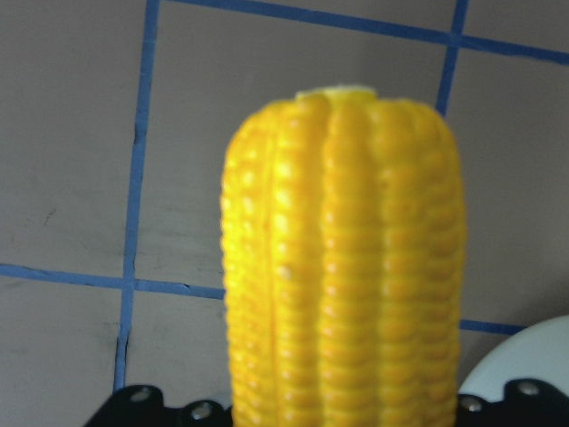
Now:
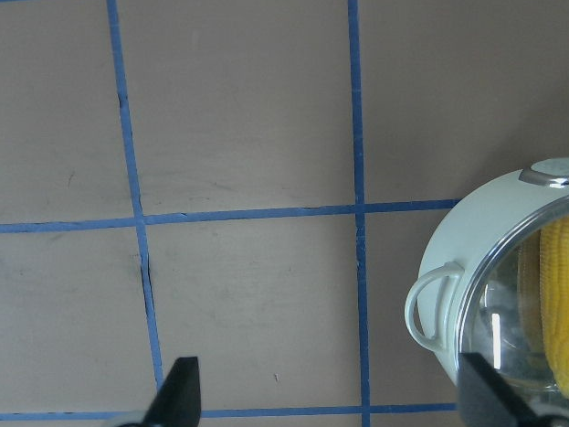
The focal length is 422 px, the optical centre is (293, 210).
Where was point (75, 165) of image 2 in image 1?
[58, 202]
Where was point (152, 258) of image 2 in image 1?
[135, 330]
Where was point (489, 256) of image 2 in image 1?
out of view
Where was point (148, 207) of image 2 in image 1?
[143, 269]
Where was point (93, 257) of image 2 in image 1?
[58, 316]
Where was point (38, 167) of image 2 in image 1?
[8, 194]
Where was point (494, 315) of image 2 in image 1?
out of view
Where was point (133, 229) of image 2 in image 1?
[118, 292]
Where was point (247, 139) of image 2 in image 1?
hidden
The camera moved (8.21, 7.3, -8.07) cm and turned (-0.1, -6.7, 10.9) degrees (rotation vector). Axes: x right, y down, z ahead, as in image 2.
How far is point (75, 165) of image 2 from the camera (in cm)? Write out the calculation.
Same point in image 1: (58, 202)
Lens distortion: small
Without the rotation = (58, 202) rotated by (0.1, 6.7, -10.9) degrees = (121, 239)
Disparity in y = 239 - 165 = 74 px
Pixels from centre = 239 - 210 = 29 px
Depth = (focal length × move down - pixels from centre × move ahead) / disparity = (422 × 7.3 - 29 × (-8.07)) / 74 = (3080.6 - (-234.03)) / 74 = 3314.63 / 74 = 44.8 cm
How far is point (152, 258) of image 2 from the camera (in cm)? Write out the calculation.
Same point in image 1: (135, 330)
Lens distortion: small
Without the rotation = (135, 330) rotated by (0.1, 6.7, -10.9) degrees = (213, 348)
Disparity in y = 348 - 258 = 90 px
Pixels from centre = 348 - 210 = 138 px
Depth = (focal length × move down - pixels from centre × move ahead) / disparity = (422 × 7.3 - 138 × (-8.07)) / 90 = (3080.6 - (-1113.66)) / 90 = 4194.26 / 90 = 46.6 cm
